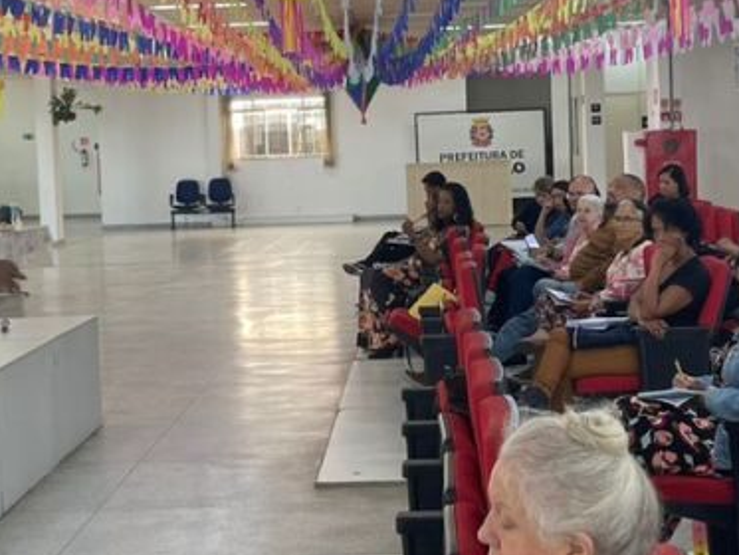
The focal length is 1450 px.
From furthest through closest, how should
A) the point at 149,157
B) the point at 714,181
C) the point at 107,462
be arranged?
the point at 149,157 > the point at 714,181 > the point at 107,462

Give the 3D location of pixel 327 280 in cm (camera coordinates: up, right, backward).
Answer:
(-3, -45, -1573)

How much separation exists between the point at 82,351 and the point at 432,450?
304cm

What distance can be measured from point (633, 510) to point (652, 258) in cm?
514

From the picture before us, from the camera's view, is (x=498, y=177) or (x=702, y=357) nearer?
(x=702, y=357)

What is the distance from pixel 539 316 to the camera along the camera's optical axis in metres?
8.24

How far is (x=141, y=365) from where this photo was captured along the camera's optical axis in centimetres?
959

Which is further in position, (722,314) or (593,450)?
(722,314)

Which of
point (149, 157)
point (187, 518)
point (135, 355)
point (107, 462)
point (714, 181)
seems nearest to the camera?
point (187, 518)

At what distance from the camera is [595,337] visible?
6.85 meters

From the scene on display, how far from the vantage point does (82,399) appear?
7002mm

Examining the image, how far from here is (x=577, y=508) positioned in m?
1.94

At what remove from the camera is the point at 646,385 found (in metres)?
6.59

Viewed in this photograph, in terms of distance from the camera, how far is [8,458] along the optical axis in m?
5.61

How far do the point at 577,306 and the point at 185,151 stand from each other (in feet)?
69.9

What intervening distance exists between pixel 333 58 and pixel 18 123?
11.1m

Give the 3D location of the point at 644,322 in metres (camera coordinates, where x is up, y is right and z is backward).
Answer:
(-0.20, 1.22, -6.65)

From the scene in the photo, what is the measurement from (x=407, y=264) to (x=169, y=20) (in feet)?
32.5

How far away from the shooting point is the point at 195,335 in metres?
11.1

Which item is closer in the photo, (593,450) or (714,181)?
(593,450)

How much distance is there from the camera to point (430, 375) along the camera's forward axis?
5.99 meters

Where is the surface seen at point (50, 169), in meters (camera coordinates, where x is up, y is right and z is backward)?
(1.76, -5.20, -23.26)

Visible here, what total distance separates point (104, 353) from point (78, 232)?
16.6 meters
